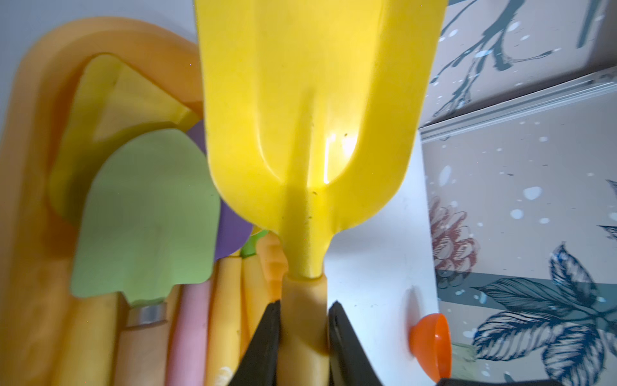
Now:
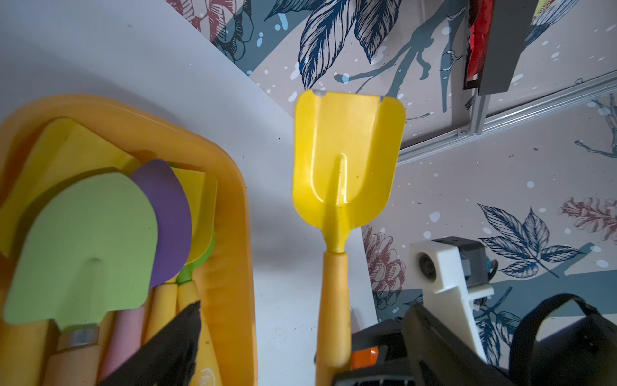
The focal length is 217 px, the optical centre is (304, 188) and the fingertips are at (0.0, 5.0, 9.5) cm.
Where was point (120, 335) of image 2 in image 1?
[187, 310]
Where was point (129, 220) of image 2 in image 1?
[188, 187]
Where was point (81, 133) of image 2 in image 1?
[130, 76]
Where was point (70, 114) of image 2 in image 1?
[114, 50]
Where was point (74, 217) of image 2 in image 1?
[133, 181]
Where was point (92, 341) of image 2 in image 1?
[160, 319]
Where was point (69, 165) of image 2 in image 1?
[122, 117]
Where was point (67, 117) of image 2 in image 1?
[110, 53]
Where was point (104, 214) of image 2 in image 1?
[163, 179]
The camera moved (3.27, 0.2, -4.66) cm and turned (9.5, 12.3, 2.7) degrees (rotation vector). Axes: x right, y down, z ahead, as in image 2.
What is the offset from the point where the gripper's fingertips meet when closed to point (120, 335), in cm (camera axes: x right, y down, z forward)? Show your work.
In image 1: (187, 310)
Lens distortion: small
With the camera's turn undone = (187, 310) rotated by (-9.5, -12.3, -2.7) degrees = (104, 399)
Shift in y = 399 − 335 = 64 px
Pixels from centre = 399 − 188 = 211 px
Depth = (focal length × move down − pixels from centre × move ahead) / shift = (217 × 0.2 − 211 × (-4.66)) / 64 = (43.4 − (-983.26)) / 64 = 1026.66 / 64 = 16.0 cm
Right of the camera ≈ -13.7 cm
Down from the camera ≈ 10.2 cm
Offset = (right, down, depth) − fingertips = (-13.7, 10.2, 16.0) − (0.0, 5.0, 9.5) = (-13.7, 5.2, 6.5) cm
Between the fingers? no
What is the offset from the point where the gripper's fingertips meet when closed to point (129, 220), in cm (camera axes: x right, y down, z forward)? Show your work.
In image 1: (188, 187)
Lens distortion: small, but non-square pixels can throw off triangulation
Depth ≈ 17.5 cm
Right of the camera ≈ -14.2 cm
Down from the camera ≈ 2.4 cm
Offset = (right, down, depth) − fingertips = (-14.2, 2.4, 17.5) − (0.0, 5.0, 9.5) = (-14.2, -2.6, 8.0) cm
Between the fingers? no
